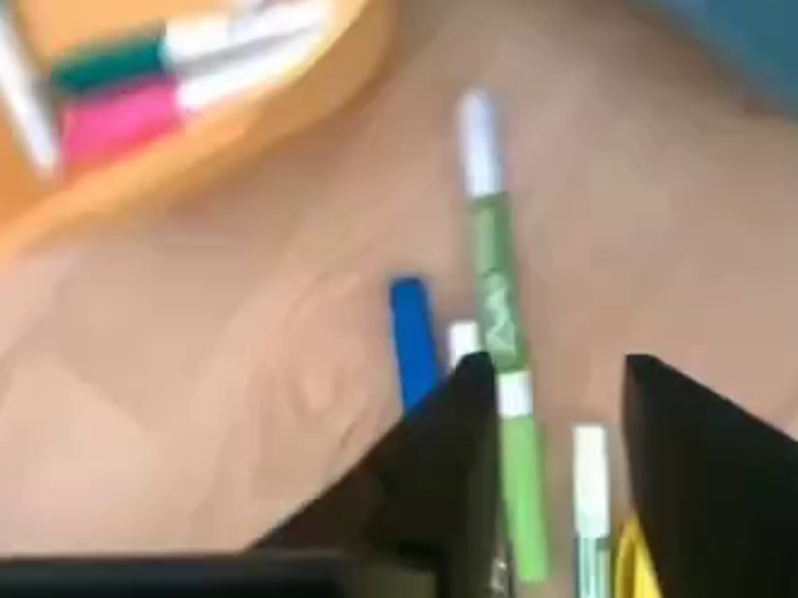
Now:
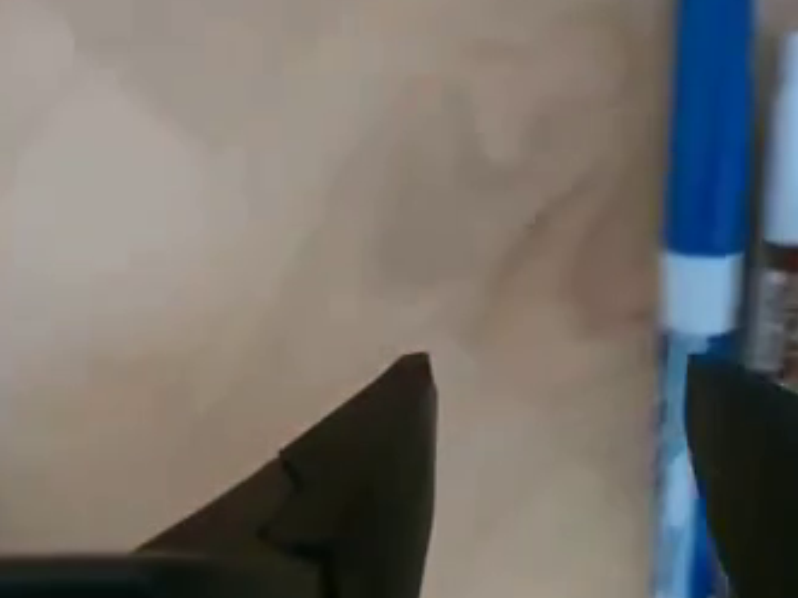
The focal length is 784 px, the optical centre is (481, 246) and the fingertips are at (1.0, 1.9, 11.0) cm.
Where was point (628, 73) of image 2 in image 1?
[375, 352]
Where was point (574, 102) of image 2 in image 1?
[354, 368]
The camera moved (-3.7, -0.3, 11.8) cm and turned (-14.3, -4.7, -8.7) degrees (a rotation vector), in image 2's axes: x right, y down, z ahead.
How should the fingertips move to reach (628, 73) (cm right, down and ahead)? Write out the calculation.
Same point in image 1: (375, 352)
Lens distortion: small
With the camera's turn undone = (375, 352) rotated by (14.3, 4.7, 8.7) degrees = (440, 144)
Shift in x = 440 - 628 = -188 px
Pixels from centre = 440 - 481 = -41 px
Depth = (focal length · move right - pixels from centre · move ahead) / shift = (784 · (-3.7) - (-41) · 11.8) / (-188) = (-2900.8 - (-483.8)) / (-188) = -2417 / (-188) = 12.9 cm
Right of the camera = (x - centre x) · depth / focal length = (628 - 481) · 12.9 / 784 = 2.4 cm
Down from the camera = (y - centre y) · depth / focal length = (73 - 246) · 12.9 / 784 = -2.8 cm
Offset = (right, down, depth) - fingertips = (2.4, -2.8, 12.9) - (1.0, 1.9, 11.0) = (1.4, -4.7, 1.9) cm
Would the fingertips close on that exact spot? no
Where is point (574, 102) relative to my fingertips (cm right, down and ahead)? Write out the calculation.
Same point in image 1: (354, 368)
Lens distortion: small
With the camera's turn undone = (354, 368) rotated by (14.3, 4.7, 8.7) degrees = (418, 156)
Shift in x = 418 - 574 = -156 px
Pixels from centre = 418 - 481 = -63 px
Depth = (focal length · move right - pixels from centre · move ahead) / shift = (784 · (-3.7) - (-63) · 11.8) / (-156) = (-2900.8 - (-743.4)) / (-156) = -2157.4 / (-156) = 13.8 cm
Right of the camera = (x - centre x) · depth / focal length = (574 - 481) · 13.8 / 784 = 1.6 cm
Down from the camera = (y - centre y) · depth / focal length = (102 - 246) · 13.8 / 784 = -2.5 cm
Offset = (right, down, depth) - fingertips = (1.6, -2.5, 13.8) - (1.0, 1.9, 11.0) = (0.6, -4.4, 2.8) cm
Would the fingertips close on that exact spot? no
